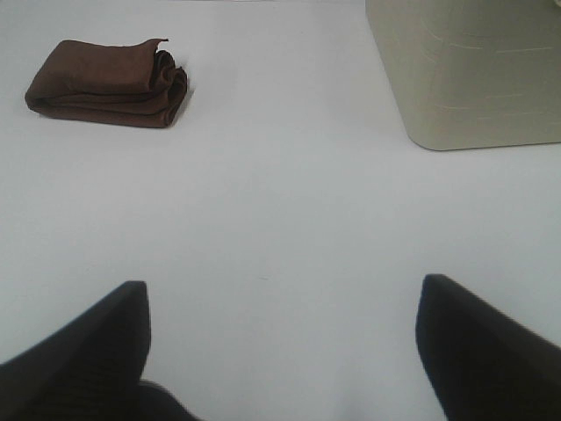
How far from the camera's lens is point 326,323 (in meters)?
0.36

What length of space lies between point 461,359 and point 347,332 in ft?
0.86

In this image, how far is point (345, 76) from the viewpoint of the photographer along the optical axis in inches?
21.15

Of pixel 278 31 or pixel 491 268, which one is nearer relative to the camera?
pixel 491 268

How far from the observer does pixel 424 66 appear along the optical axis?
39.6cm

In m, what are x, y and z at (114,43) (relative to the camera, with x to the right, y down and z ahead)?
(-0.221, -0.223, 0.584)

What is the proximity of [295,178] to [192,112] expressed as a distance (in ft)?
0.50

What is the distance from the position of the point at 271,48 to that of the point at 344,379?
0.42 meters

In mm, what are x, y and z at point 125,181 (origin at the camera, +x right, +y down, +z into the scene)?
(-157, -29, 446)

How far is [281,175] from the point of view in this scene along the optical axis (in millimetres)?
447

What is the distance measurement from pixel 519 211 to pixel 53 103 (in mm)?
508

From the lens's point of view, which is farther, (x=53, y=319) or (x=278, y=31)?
(x=278, y=31)

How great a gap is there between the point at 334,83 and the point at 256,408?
1.216 feet

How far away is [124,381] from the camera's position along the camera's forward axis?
0.341ft

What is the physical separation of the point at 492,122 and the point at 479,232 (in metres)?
0.11

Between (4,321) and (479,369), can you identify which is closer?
(479,369)

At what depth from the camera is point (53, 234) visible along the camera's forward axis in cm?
41.0

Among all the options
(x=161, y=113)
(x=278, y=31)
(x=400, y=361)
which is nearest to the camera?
(x=400, y=361)

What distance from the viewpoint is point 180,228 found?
0.41 m

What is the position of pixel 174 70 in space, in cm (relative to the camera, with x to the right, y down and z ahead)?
(-12.4, -16.3, 51.0)

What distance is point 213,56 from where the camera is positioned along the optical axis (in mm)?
565

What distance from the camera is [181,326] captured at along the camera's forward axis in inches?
14.07

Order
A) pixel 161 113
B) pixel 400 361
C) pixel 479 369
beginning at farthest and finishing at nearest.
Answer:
pixel 161 113 > pixel 400 361 > pixel 479 369
